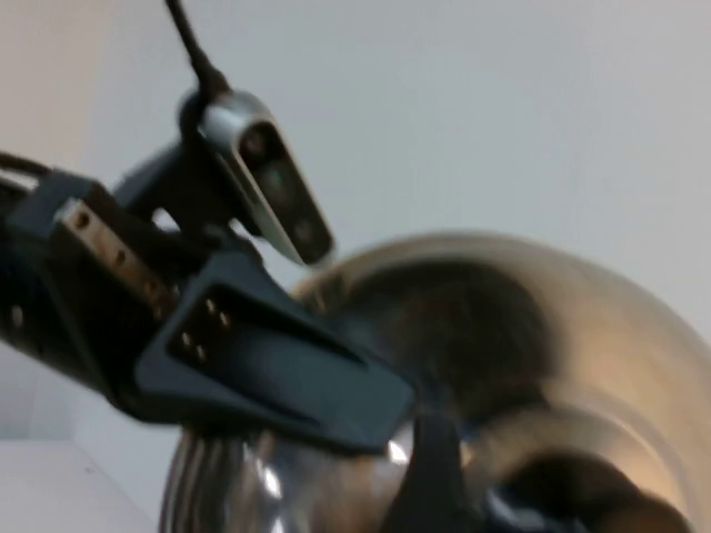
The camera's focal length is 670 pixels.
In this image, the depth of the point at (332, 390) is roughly 18.9 cm.
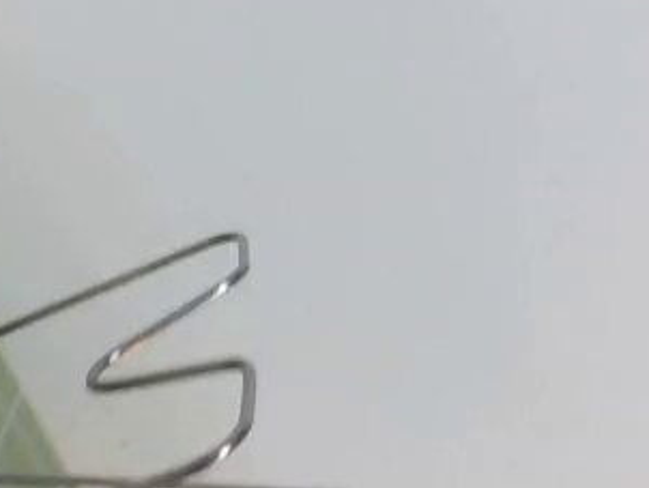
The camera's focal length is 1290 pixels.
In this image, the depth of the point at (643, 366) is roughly 57.7 cm.
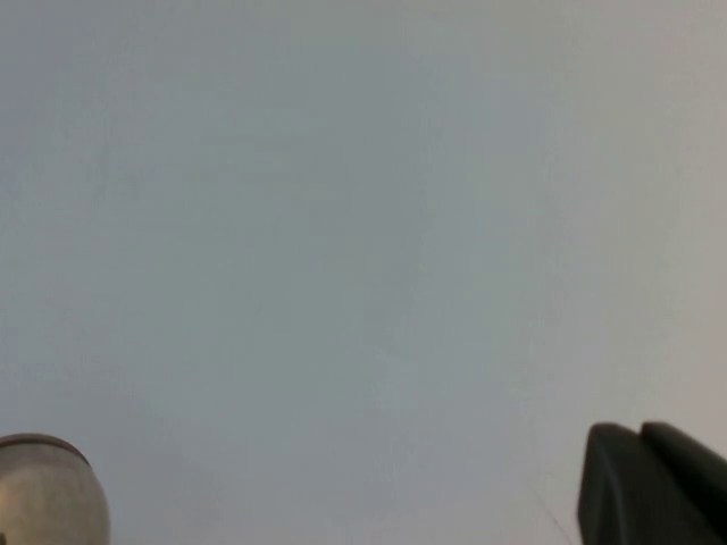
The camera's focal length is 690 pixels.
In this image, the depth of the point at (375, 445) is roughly 60.1 cm.
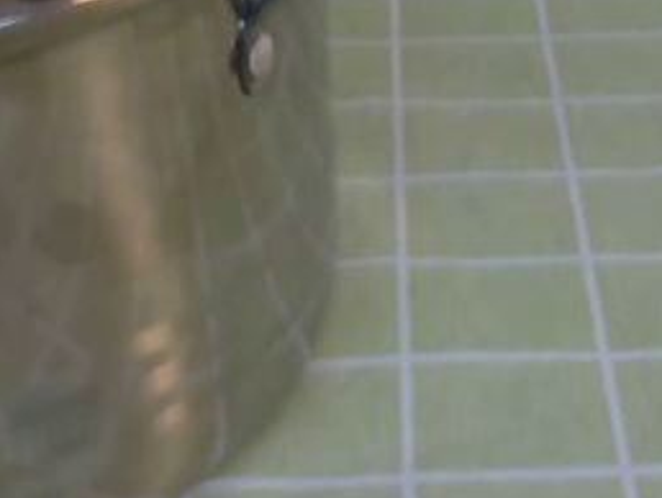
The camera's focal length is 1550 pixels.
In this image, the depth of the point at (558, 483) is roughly 33.1 cm.
